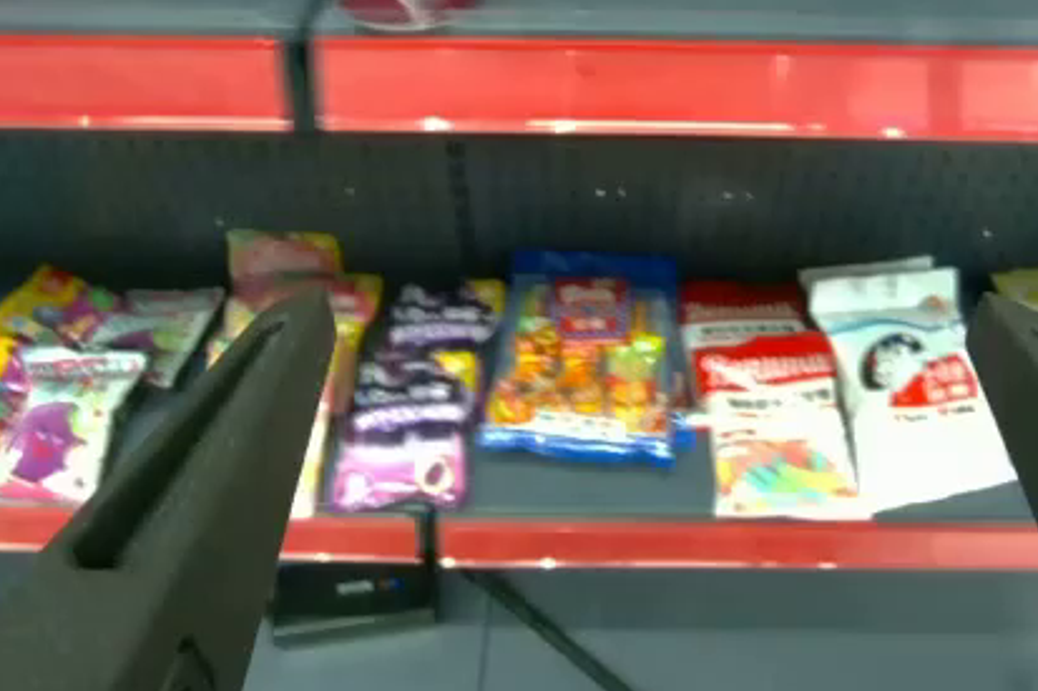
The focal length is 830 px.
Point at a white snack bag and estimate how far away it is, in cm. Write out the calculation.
Location: (928, 443)
Edges: (879, 274), (942, 500)
Apparent size = √((942 - 879)² + (500 - 274)²) = 235 px
Real size ≈ 21.0 cm
Depth = focal length · real size / apparent size = 830 · 21.0 / 235 = 74.2 cm
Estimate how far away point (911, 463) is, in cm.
67.5
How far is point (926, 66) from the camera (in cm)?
35.4
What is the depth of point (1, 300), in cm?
82.3
